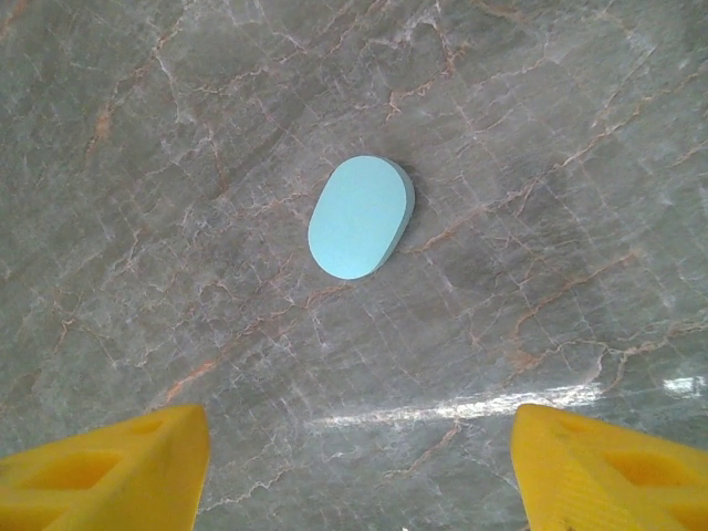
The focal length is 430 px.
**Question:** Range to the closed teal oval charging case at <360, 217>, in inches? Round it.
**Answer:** Close to 8in.

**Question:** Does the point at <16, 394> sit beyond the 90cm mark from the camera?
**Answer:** no

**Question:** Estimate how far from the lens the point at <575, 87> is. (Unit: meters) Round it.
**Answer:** Around 0.18m.

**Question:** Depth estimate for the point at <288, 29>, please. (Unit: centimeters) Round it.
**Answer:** The depth is 22cm.

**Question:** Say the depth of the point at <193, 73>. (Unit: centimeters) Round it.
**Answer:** The camera is 24cm from the point at <193, 73>.

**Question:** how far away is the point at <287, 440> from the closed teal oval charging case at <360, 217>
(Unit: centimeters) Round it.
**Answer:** That's roughly 15cm.

